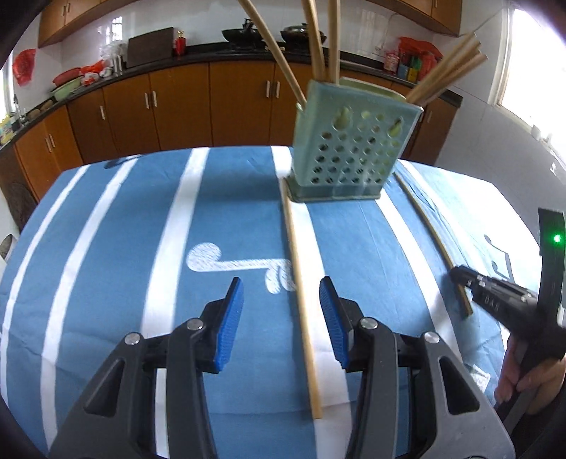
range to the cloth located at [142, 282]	163 millimeters.
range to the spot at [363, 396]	46 millimeters.
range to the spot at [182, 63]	855 millimeters.
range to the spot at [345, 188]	256 millimeters.
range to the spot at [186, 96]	1018 millimeters.
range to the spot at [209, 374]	123 millimeters.
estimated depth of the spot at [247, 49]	1018 millimeters.
